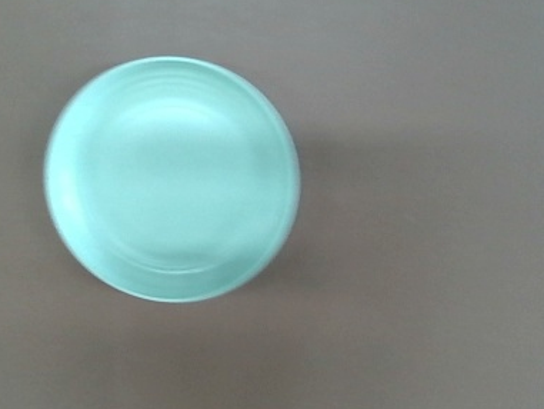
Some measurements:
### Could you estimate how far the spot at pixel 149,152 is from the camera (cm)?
44.5 cm or so.

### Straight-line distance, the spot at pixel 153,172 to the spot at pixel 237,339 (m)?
Roughly 0.170 m.

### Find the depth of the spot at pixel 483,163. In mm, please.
473 mm or so.

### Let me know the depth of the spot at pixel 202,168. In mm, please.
That's 451 mm.

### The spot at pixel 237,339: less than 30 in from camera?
yep

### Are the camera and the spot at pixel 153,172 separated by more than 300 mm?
yep

